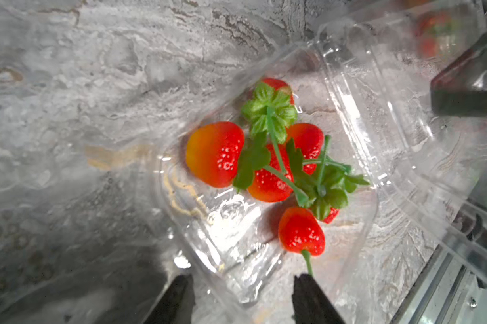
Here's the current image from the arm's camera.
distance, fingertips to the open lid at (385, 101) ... 7.9in
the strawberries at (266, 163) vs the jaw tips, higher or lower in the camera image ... higher
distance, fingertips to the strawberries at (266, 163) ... 1.9in
